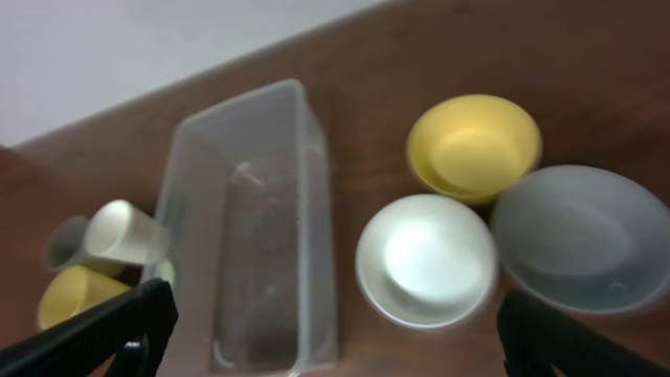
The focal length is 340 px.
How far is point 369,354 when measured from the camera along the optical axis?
32.2 cm

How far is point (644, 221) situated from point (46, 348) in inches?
14.17

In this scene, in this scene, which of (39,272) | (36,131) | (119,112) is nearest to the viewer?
(39,272)

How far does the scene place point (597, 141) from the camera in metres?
0.323

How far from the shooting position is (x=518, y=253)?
309 millimetres

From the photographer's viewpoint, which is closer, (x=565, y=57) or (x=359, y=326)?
(x=359, y=326)

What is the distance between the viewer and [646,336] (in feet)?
0.820

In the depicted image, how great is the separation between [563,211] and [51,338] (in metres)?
0.361

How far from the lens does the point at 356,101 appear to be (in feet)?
1.553

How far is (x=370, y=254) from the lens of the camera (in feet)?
1.089

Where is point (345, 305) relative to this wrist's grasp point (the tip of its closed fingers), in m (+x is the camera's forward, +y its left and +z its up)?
(0.258, -0.015, -0.088)

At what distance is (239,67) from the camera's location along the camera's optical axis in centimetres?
63.3

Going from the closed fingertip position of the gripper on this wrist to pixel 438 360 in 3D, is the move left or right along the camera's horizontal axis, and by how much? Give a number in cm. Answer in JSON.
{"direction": "right", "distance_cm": 9.4}

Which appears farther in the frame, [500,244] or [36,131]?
[36,131]

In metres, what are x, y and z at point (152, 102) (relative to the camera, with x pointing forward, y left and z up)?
(0.712, 0.378, 0.179)

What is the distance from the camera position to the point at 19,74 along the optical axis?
68.8cm

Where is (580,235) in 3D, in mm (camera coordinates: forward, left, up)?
(295, -218, -42)

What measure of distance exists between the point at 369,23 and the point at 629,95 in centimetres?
35.6

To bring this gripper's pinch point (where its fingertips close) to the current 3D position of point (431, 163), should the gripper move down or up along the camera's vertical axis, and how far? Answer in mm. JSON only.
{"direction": "up", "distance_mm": 61}

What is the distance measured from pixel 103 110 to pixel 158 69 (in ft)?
0.697

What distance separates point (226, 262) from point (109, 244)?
0.526 feet

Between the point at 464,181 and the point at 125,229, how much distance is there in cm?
40.3

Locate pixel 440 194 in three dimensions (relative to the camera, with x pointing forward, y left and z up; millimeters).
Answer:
(349, -111, -7)

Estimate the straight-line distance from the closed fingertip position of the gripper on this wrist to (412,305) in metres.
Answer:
0.255

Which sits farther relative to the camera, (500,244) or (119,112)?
(119,112)

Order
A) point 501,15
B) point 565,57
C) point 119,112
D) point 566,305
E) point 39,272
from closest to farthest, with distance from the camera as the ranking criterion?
1. point 566,305
2. point 565,57
3. point 501,15
4. point 39,272
5. point 119,112

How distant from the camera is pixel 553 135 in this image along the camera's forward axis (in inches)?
13.47
